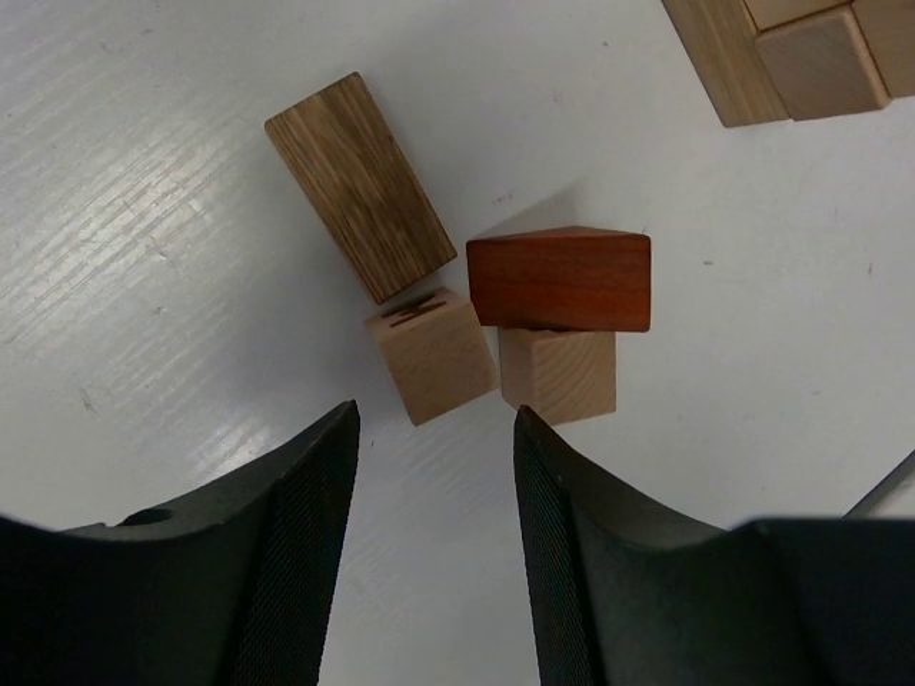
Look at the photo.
Q: Would you say the light tan wooden cube is wider than 0.04 m? Write 1 for yes and 0 for no.
A: 0
Q: Report the point-to-point distance between the dark brown rectangular wooden block at (360, 186) and the reddish-brown wooden wedge at (561, 279). I need it in m.
A: 0.067 m
